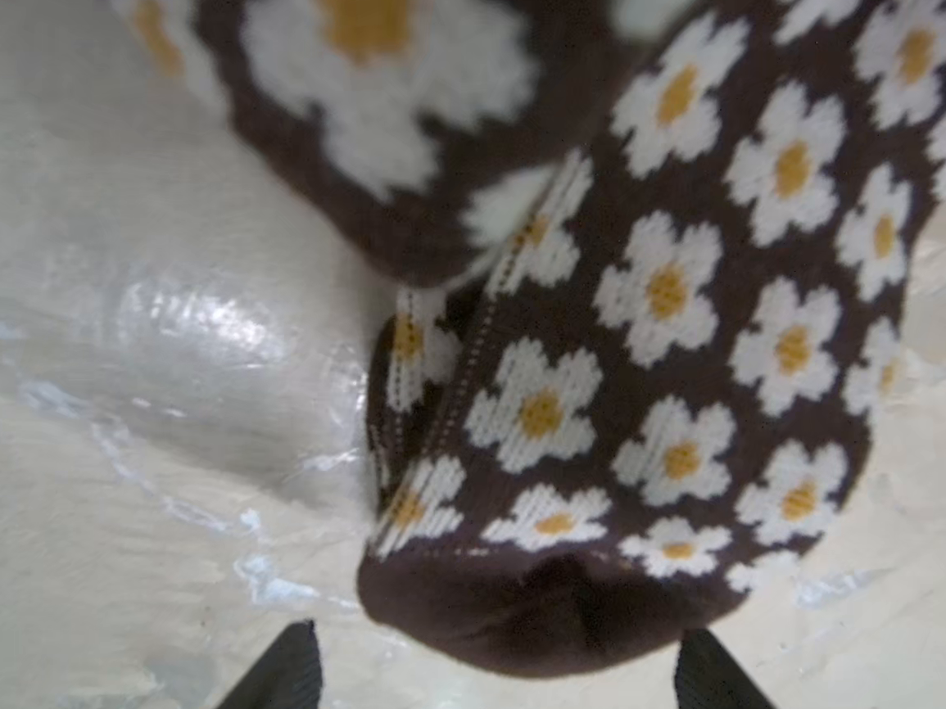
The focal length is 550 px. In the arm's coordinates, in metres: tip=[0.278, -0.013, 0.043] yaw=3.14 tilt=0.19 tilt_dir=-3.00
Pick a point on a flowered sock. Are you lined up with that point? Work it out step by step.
Flowered sock: at (671, 344)
Going straight down, the gripper lands at: (511, 627)
Error right in the picture: about 0.026 m
Error up in the picture: about 0.051 m
Picture right, in the arm's axes = (cos(yaw), sin(yaw)) = (cos(3.14), sin(3.14)) = (-1.000, 0.002)
Picture up, in the arm's axes = (-sin(yaw), cos(yaw)) = (-0.002, -1.000)
Move = error right * picture right + error up * picture up = 0.026 * (-1.000, 0.002) + 0.051 * (-0.002, -1.000) = (-0.026, -0.051) m
New position = tip + move = (0.278, -0.013) + (-0.026, -0.051) = (0.252, -0.064) m
Distance to move = sqrt((-0.026)^2 + (-0.051)^2) = 0.057 m
Lined up (within 0.02 m)? 0.057 >= 0.02, so no
